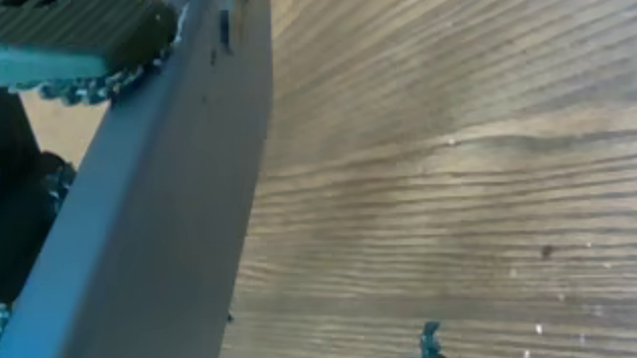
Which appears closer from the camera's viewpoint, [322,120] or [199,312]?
[199,312]

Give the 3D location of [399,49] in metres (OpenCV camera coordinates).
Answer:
(0.040, -0.067, 0.347)

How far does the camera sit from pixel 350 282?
0.335 m

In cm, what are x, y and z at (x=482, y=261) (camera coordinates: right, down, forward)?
(6.5, 3.4, 28.9)

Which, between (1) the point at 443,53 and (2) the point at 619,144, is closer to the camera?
(2) the point at 619,144

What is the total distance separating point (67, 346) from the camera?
0.061 meters

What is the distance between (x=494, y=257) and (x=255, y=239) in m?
0.150

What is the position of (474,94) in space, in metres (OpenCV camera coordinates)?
(0.068, -0.039, 0.310)

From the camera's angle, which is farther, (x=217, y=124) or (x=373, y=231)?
(x=373, y=231)

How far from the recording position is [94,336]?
0.066 meters

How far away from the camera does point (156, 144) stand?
0.271ft

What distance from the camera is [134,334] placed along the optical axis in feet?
0.262

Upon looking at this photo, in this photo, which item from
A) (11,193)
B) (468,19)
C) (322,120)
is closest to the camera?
(11,193)

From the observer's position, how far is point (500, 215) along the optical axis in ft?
0.946

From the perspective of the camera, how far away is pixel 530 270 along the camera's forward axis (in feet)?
0.903

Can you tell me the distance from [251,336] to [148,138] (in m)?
0.309

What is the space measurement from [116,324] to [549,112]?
0.799 ft

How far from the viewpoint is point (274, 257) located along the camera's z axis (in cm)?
37.5

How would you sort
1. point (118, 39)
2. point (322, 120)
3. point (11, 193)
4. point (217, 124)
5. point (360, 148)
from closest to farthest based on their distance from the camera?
1. point (118, 39)
2. point (217, 124)
3. point (11, 193)
4. point (360, 148)
5. point (322, 120)

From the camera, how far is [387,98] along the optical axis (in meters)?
0.344

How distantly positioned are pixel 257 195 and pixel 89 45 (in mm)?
319

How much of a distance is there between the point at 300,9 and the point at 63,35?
341 mm

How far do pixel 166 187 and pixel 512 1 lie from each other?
0.841 feet
